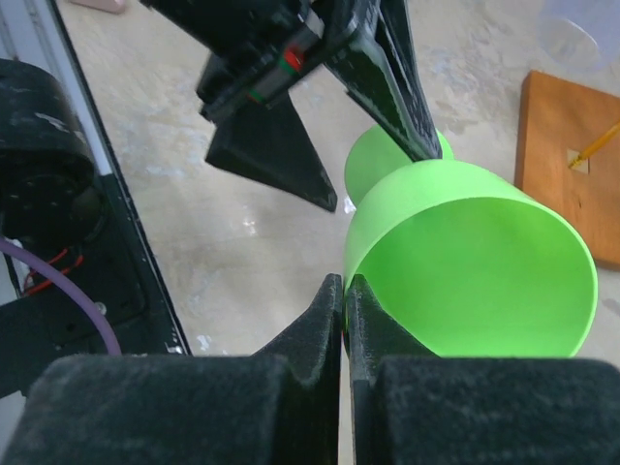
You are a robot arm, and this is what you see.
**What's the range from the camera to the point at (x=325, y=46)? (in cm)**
About 15.9 cm from the camera.

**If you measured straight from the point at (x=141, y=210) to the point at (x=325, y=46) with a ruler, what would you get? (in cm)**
My estimate is 27.7 cm.

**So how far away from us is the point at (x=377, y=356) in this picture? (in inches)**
I'd say 3.0 in.

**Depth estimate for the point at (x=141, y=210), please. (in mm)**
Maybe 384 mm.

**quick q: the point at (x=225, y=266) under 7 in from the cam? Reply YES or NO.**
NO.

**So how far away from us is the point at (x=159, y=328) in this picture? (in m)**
It's 0.346 m away.

